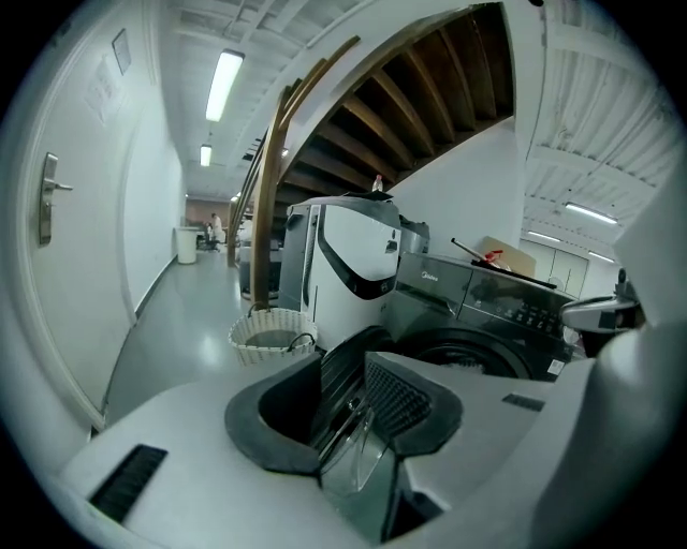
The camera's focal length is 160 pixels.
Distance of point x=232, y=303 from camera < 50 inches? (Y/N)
N.

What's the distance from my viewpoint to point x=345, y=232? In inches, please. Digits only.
29.4

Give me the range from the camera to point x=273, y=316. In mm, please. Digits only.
891

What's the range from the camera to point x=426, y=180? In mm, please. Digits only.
1556

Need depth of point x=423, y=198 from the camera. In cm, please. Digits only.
162.5

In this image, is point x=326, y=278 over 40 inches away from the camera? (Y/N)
N.

